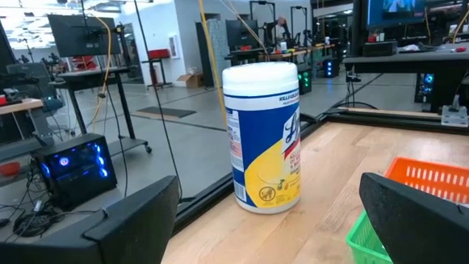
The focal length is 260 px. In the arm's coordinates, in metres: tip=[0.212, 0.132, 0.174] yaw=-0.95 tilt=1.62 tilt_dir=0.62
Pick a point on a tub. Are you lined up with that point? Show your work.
Tub: pixel (261, 135)
Going straight down, the gripper lands: below the image
Gap right in the image ≈ 0.007 m
Gap up in the image ≈ 0.215 m
Image right, in the arm's axes = (cos(yaw), sin(yaw)) = (cos(-0.95), sin(-0.95)) = (0.582, -0.813)
Image up, in the arm's axes = (-sin(yaw), cos(yaw)) = (0.813, 0.582)
Move = gap right · image right + gap up · image up = 0.007 · (0.582, -0.813) + 0.215 · (0.813, 0.582) = (0.179, 0.119) m
Goal = tip + move = (0.212, 0.132) + (0.179, 0.119) = (0.391, 0.251) m
Distance to move = √(0.179² + 0.119²) = 0.215 m
Lined up (within 0.02 m)? 0.215 ≥ 0.02, so no
